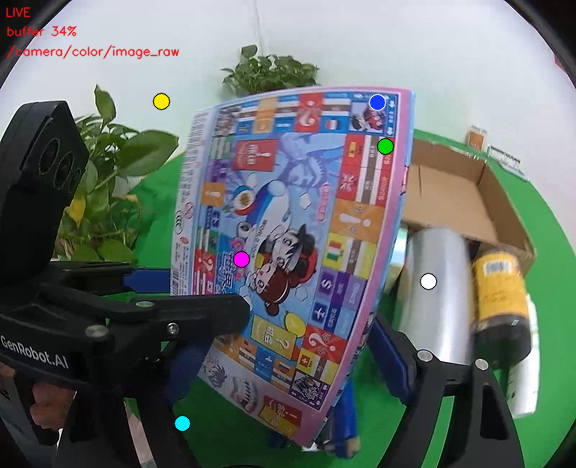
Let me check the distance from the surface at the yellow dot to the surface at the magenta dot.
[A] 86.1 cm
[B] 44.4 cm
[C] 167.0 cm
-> A
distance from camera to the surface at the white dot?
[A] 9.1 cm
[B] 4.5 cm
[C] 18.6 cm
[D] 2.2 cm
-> C
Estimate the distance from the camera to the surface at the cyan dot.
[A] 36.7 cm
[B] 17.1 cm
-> B
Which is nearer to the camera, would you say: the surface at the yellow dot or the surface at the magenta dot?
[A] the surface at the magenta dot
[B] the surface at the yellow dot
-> A
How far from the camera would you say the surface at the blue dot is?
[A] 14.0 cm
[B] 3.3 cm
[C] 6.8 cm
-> C
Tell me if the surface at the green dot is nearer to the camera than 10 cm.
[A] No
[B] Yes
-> B
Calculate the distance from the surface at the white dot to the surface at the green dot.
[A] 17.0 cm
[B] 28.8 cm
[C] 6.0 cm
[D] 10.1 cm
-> A
